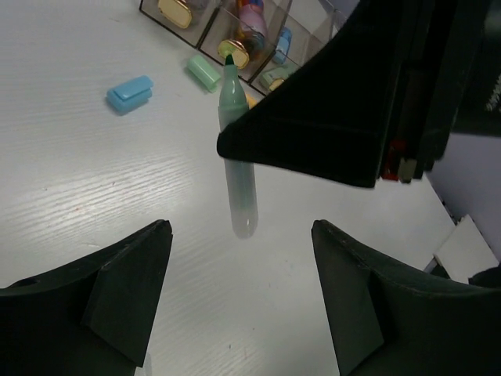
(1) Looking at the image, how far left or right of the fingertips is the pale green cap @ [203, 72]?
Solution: I'd say 5 cm to the left.
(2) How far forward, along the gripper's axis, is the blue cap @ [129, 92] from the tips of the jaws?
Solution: Something like 17 cm.
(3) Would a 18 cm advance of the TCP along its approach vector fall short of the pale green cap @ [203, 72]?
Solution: Yes.
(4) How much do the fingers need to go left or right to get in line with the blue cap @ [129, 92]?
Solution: Around 11 cm to the left.
